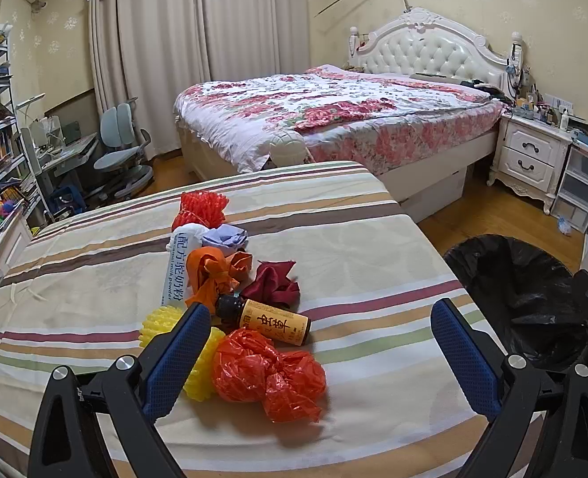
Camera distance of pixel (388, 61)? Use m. 2.14
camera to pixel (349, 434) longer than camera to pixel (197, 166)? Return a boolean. False
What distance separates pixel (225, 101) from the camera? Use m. 1.22
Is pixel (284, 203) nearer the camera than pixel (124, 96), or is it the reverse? pixel (284, 203)
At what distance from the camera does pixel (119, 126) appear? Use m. 1.90
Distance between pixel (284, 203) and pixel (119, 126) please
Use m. 2.37
